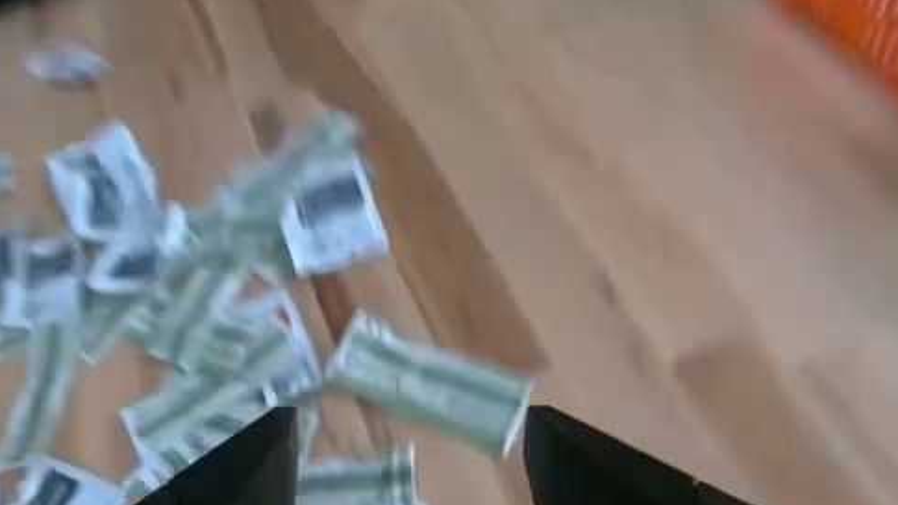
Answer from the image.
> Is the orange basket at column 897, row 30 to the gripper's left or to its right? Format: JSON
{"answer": "right"}
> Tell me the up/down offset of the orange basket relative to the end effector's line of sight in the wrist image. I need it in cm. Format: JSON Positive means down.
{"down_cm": -8.7}
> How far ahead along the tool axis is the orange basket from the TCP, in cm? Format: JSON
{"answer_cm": 21.3}
